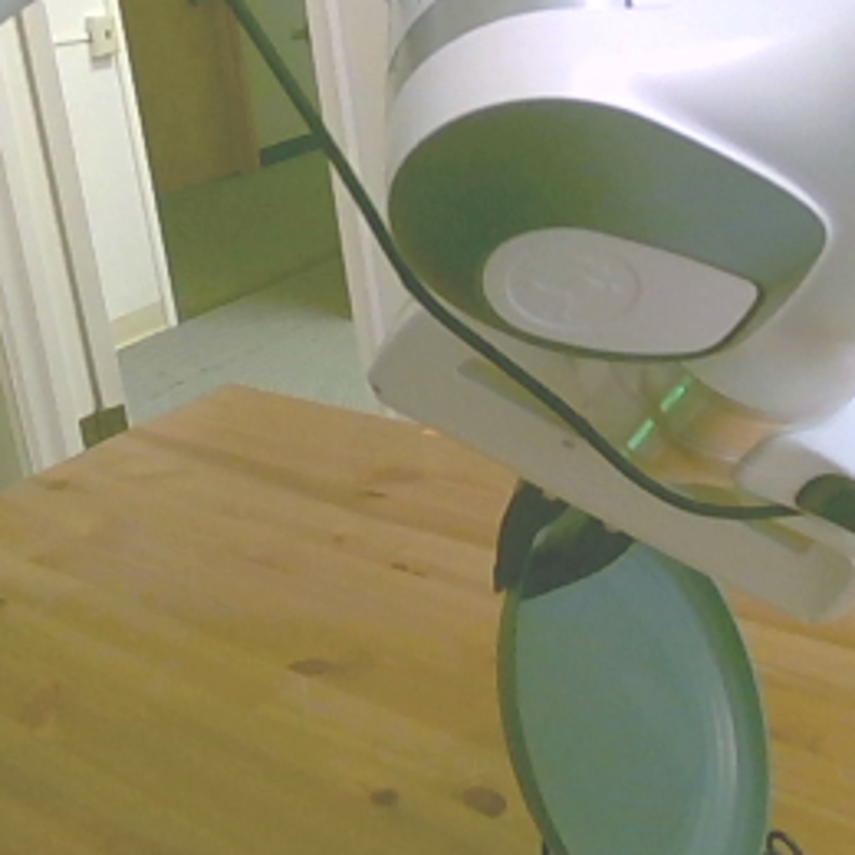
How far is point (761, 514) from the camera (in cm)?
45.9
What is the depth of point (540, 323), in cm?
33.6
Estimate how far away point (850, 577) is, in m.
0.453
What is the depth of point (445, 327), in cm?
45.3
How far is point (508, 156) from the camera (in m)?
0.304
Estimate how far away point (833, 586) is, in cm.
46.4
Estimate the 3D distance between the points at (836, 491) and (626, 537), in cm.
11.4
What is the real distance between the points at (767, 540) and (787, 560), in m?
0.011
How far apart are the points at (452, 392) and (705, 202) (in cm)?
18.8
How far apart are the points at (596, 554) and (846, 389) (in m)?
0.165
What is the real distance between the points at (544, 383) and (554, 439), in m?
0.029
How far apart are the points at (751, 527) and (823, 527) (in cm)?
3.4
